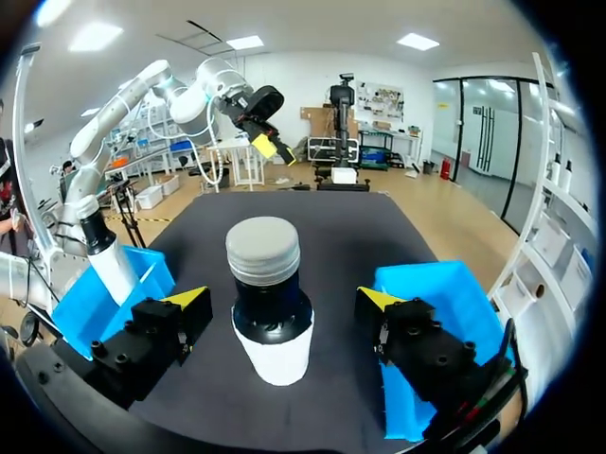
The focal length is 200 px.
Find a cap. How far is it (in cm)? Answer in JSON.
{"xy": [261, 245], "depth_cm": 9.7}
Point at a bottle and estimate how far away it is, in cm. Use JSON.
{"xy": [272, 312], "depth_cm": 11.0}
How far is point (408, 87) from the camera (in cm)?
320.3
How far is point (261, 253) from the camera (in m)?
0.092
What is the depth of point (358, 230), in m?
0.464
